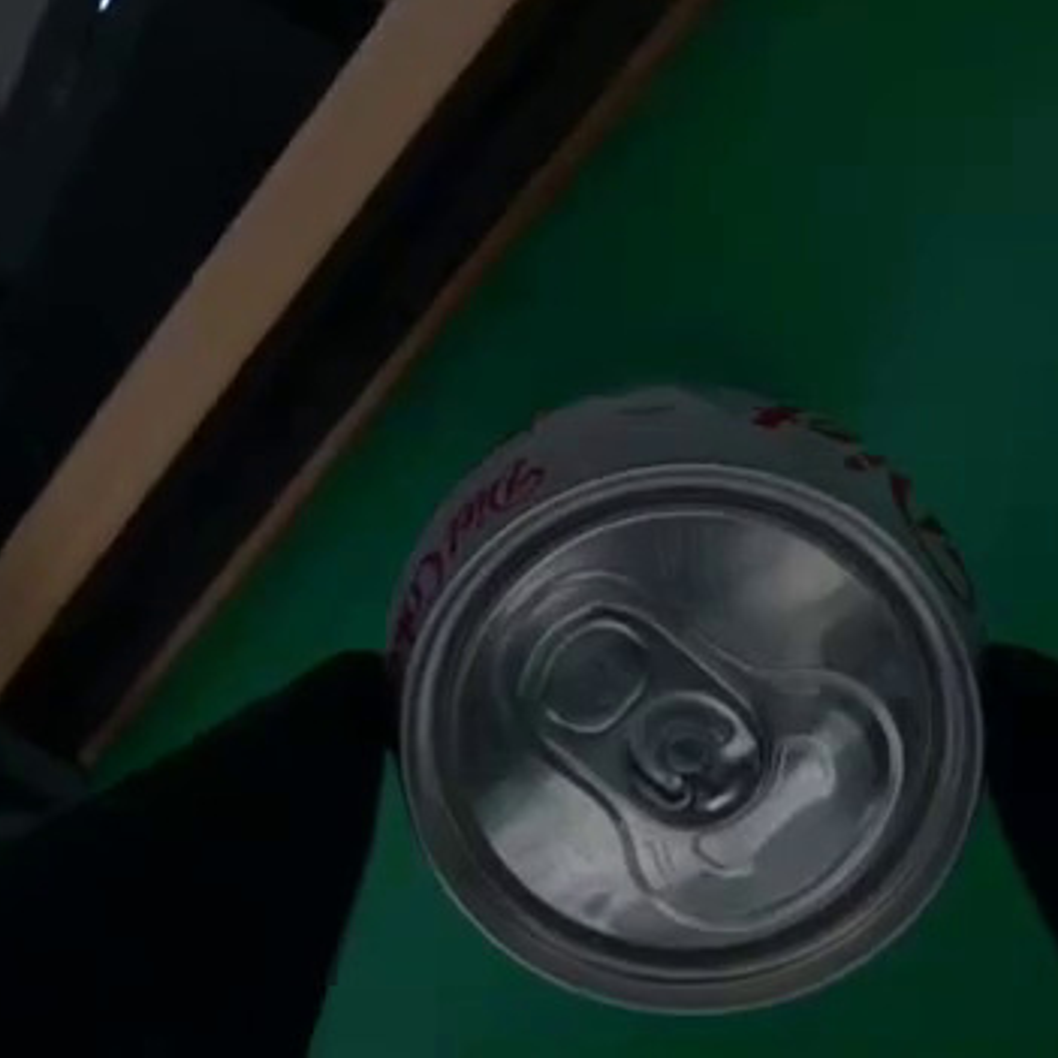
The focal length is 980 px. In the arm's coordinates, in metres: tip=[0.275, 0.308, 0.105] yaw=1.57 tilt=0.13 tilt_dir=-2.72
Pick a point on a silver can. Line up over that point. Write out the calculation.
Silver can: at (682, 616)
Spot straight below the gripper: (676, 695)
Error right in the image ~ 0.000 m
Error up in the image ~ 0.012 m
Image right, in the arm's axes = (cos(yaw), sin(yaw)) = (cos(1.57), sin(1.57)) = (0.001, 1.000)
Image up, in the arm's axes = (-sin(yaw), cos(yaw)) = (-1.000, 0.001)
Move = error right * image right + error up * image up = 0.000 * (0.001, 1.000) + 0.012 * (-1.000, 0.001) = (-0.012, 0.000) m
Goal = tip + move = (0.275, 0.308) + (-0.012, 0.000) = (0.263, 0.308) m
Length of the move = sqrt((-0.012)**2 + 0.000**2) = 0.012 m
Lined up before moving (within 0.02 m)? 0.012 < 0.02, so yes
